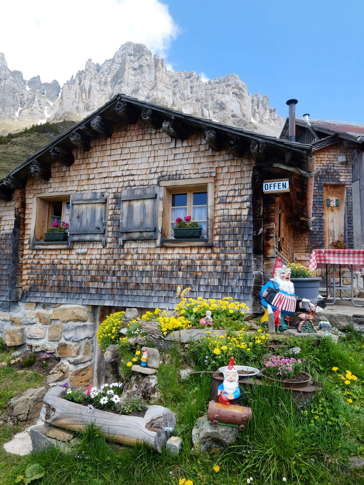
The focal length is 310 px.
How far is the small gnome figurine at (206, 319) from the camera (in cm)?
490.6
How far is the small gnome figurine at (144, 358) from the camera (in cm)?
448.8
